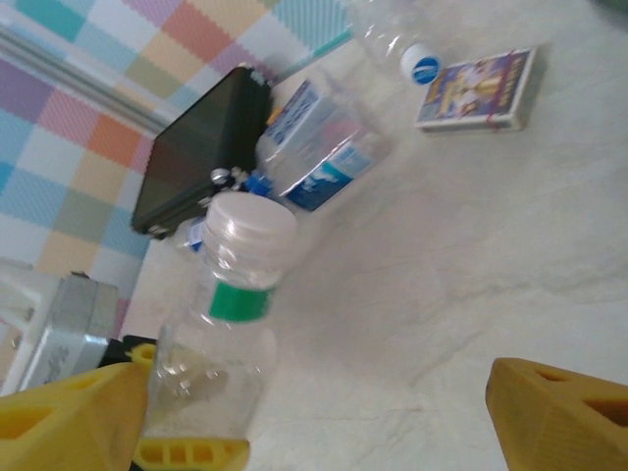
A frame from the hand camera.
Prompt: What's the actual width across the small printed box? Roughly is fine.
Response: About 9 cm

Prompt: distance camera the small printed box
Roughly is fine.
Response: About 29 cm

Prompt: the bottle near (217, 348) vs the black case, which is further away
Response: The black case

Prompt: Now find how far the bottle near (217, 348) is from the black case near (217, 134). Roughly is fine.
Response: About 40 cm

